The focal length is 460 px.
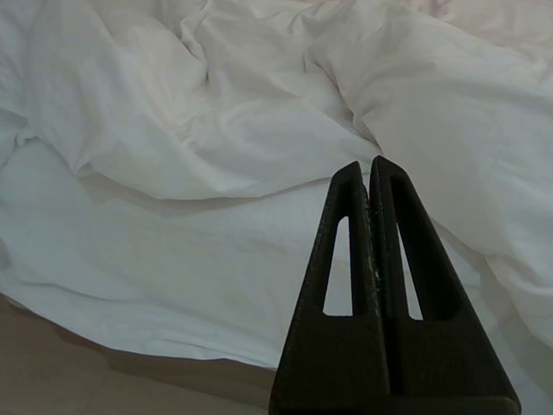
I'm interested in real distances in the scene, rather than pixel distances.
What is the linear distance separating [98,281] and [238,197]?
11.68 inches

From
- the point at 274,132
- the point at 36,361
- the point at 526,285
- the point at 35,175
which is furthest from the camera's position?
the point at 36,361

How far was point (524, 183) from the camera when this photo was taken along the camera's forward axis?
1.335 feet

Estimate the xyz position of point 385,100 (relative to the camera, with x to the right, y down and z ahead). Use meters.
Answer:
(0.118, -0.116, 0.488)

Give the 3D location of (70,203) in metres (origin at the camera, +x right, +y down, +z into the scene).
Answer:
(-0.264, -0.005, 0.632)

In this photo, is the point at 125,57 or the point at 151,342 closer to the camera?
the point at 125,57

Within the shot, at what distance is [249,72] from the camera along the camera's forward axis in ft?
1.763

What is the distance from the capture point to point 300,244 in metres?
0.530

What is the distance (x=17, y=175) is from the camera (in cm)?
64.9

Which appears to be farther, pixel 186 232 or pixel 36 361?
pixel 36 361

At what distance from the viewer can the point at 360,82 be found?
1.702 ft

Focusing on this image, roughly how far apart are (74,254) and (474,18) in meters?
0.869

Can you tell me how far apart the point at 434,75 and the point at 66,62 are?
1.284 feet

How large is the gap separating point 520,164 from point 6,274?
0.745m

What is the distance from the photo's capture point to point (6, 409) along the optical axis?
38.07 inches

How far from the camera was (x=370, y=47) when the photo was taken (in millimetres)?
514

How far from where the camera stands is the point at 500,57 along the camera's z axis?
1.484ft

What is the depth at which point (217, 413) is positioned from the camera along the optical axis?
92.6cm

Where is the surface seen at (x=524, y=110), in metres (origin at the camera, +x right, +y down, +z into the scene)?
(0.235, -0.092, 0.413)

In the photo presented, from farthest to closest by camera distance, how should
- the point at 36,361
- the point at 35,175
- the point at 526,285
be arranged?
the point at 36,361
the point at 35,175
the point at 526,285

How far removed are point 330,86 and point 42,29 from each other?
0.343 m

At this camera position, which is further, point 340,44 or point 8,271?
point 8,271

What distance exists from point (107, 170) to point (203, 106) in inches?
4.84
